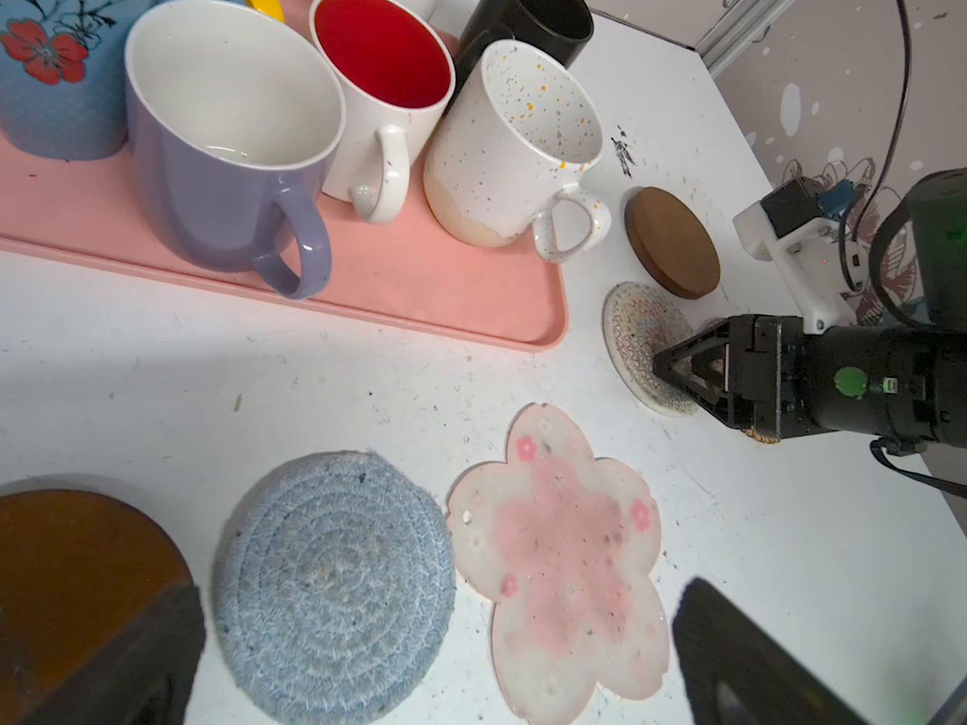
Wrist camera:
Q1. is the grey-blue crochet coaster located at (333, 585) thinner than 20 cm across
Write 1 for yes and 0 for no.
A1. 1

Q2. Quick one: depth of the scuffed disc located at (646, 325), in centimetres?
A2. approximately 40.3 cm

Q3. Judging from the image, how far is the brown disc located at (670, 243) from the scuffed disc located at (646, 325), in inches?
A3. approximately 3.9 in

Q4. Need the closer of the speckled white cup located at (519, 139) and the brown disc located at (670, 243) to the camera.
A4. the speckled white cup

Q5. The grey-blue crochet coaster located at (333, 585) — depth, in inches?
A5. approximately 8.7 in

